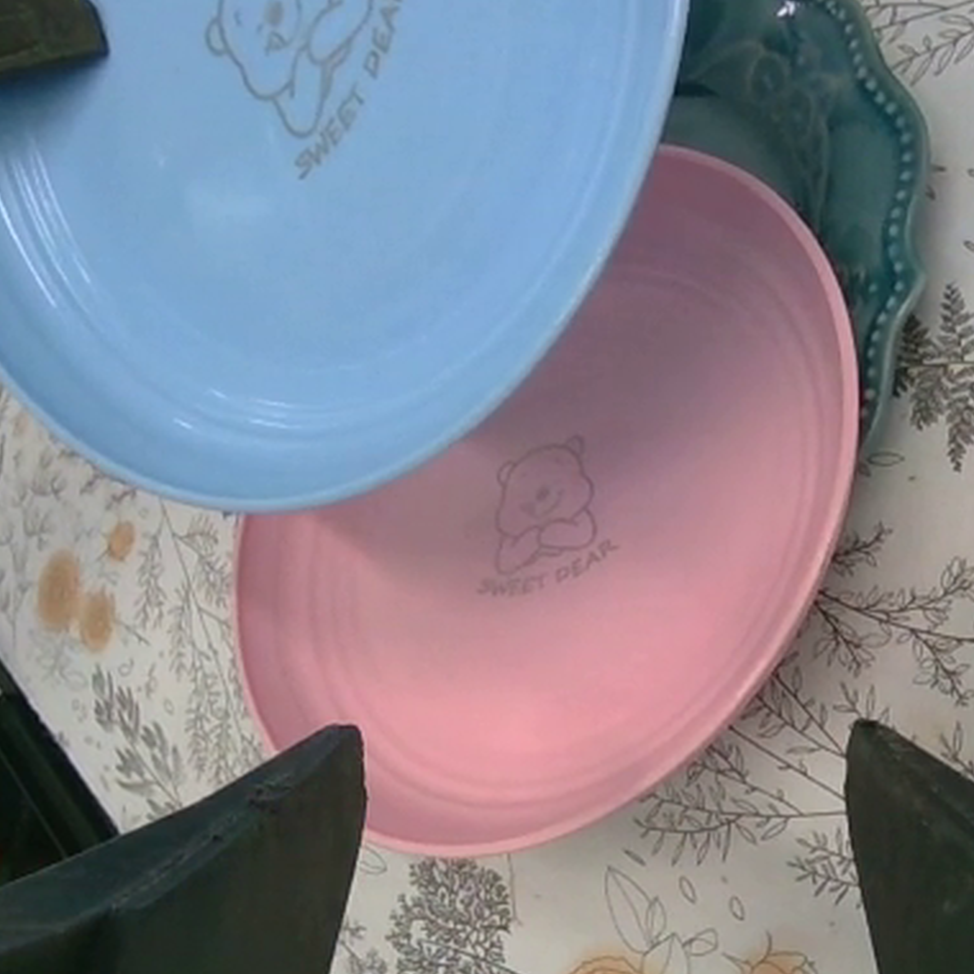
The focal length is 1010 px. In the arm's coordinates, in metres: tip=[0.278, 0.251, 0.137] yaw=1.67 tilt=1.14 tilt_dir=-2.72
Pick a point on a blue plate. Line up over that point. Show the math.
Blue plate: pixel (262, 249)
Going straight down, the gripper lands at: (888, 765)
Gap right in the image ≈ -0.093 m
Gap up in the image ≈ 0.111 m
Image right, in the arm's axes = (cos(yaw), sin(yaw)) = (cos(1.67), sin(1.67)) = (-0.099, 0.995)
Image up, in the arm's axes = (-sin(yaw), cos(yaw)) = (-0.995, -0.099)
Move = gap right × image right + gap up × image up = -0.093 × (-0.099, 0.995) + 0.111 × (-0.995, -0.099) = (-0.101, -0.104) m
Goal = tip + move = (0.278, 0.251) + (-0.101, -0.104) = (0.177, 0.147) m
Distance to move = √((-0.101)² + (-0.104)²) = 0.145 m
Lined up before the move (within 0.02 m)? 0.145 ≥ 0.02, so no
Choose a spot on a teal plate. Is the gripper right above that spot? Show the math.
Teal plate: pixel (793, 96)
Going straight down, the gripper lands at: (888, 765)
Gap right in the image ≈ -0.009 m
Gap up in the image ≈ 0.174 m
Image right, in the arm's axes = (cos(yaw), sin(yaw)) = (cos(1.67), sin(1.67)) = (-0.099, 0.995)
Image up, in the arm's axes = (-sin(yaw), cos(yaw)) = (-0.995, -0.099)
Move = gap right × image right + gap up × image up = -0.009 × (-0.099, 0.995) + 0.174 × (-0.995, -0.099) = (-0.172, -0.026) m
Goal = tip + move = (0.278, 0.251) + (-0.172, -0.026) = (0.106, 0.225) m
Distance to move = √((-0.172)² + (-0.026)²) = 0.174 m
Lined up (within 0.02 m)? 0.174 ≥ 0.02, so no
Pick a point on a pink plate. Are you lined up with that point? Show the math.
Pink plate: pixel (542, 619)
Going straight down, the gripper lands at: (888, 765)
Gap right in the image ≈ -0.083 m
Gap up in the image ≈ 0.039 m
Image right, in the arm's axes = (cos(yaw), sin(yaw)) = (cos(1.67), sin(1.67)) = (-0.099, 0.995)
Image up, in the arm's axes = (-sin(yaw), cos(yaw)) = (-0.995, -0.099)
Move = gap right × image right + gap up × image up = -0.083 × (-0.099, 0.995) + 0.039 × (-0.995, -0.099) = (-0.031, -0.086) m
Goal = tip + move = (0.278, 0.251) + (-0.031, -0.086) = (0.247, 0.165) m
Distance to move = √((-0.031)² + (-0.086)²) = 0.091 m
Lined up (within 0.02 m)? 0.091 ≥ 0.02, so no
